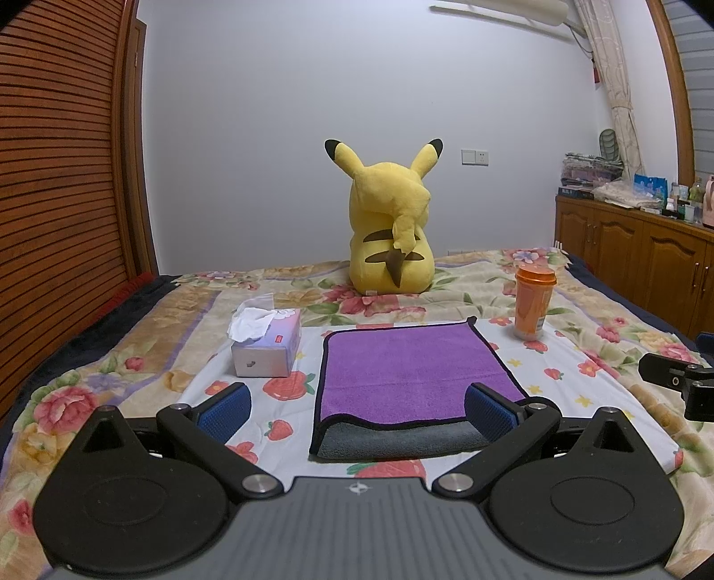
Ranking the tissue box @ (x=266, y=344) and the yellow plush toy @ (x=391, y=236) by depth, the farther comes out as the yellow plush toy.
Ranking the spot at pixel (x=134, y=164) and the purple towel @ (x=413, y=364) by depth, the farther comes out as the spot at pixel (x=134, y=164).
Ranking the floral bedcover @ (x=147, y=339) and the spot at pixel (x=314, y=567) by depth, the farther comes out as the floral bedcover @ (x=147, y=339).
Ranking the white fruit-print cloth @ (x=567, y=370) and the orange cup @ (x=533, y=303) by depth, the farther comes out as the orange cup.
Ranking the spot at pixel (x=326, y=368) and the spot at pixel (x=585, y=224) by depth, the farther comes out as the spot at pixel (x=585, y=224).
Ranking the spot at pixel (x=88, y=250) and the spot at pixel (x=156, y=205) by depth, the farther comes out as the spot at pixel (x=156, y=205).
